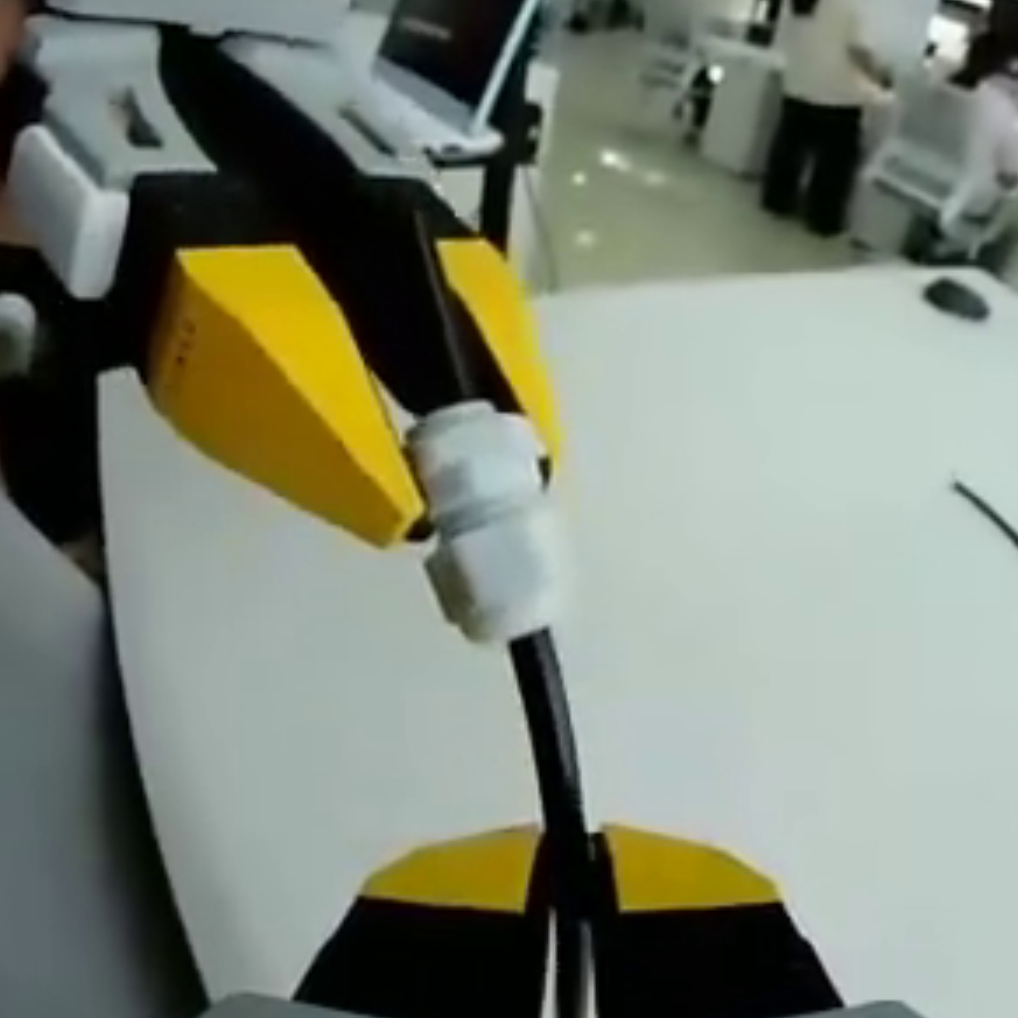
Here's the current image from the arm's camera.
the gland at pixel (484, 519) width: 1.6 cm
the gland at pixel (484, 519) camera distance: 9.7 cm
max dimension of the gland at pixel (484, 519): 3.2 cm
